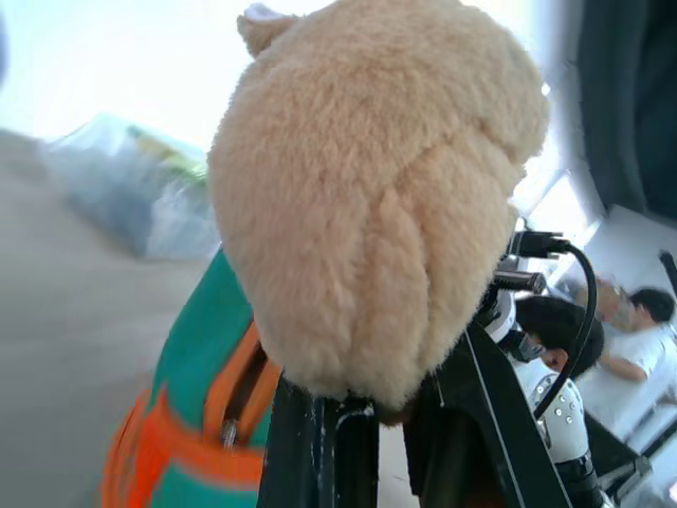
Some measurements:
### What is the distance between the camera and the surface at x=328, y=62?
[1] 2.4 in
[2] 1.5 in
[1] 2.4 in

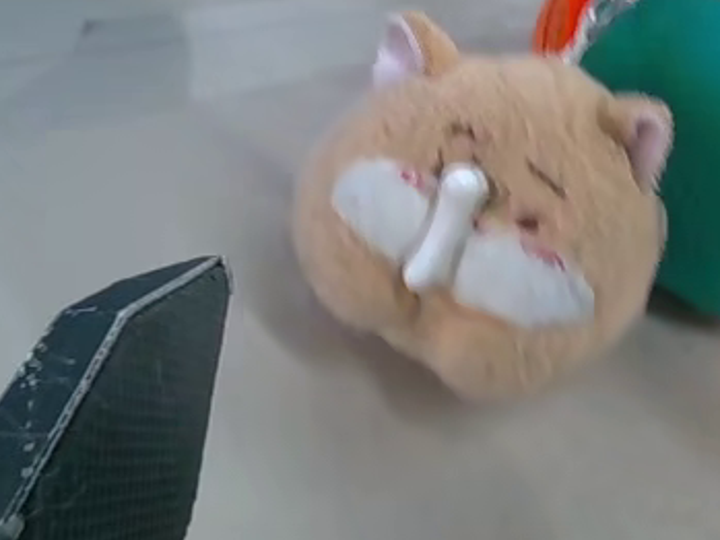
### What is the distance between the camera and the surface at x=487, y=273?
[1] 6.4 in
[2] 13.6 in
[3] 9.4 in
[1] 6.4 in

